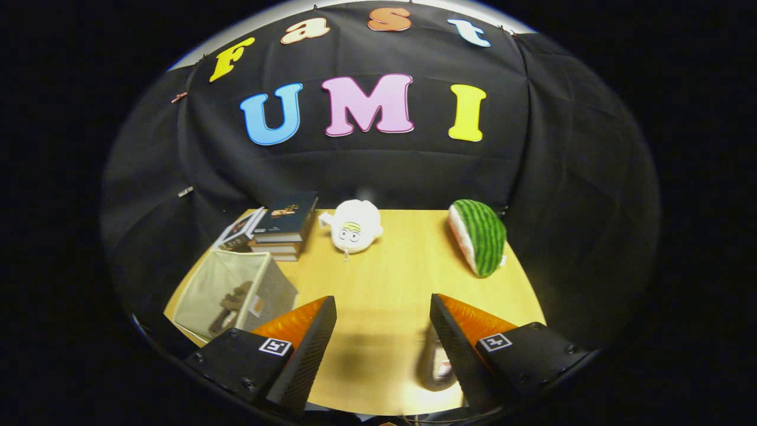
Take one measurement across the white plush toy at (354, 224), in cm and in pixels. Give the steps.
Actual span: about 17.4 cm
Opposite edges: (331, 238), (379, 211)
Span in the image = sqrt((379 - 331)^2 + (238 - 211)^2) = 55 px
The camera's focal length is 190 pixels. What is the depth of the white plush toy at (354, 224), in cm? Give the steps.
Distance from the camera = focal length * actual span / span in the image = 190 * 17.4 / 55 = 60.1 cm
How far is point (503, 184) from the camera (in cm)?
86.8
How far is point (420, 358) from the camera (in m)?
0.285
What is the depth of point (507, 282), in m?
0.424
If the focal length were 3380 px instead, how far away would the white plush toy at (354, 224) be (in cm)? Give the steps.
Distance from the camera = focal length * actual span / span in the image = 3380 * 17.4 / 55 = 1069.3 cm
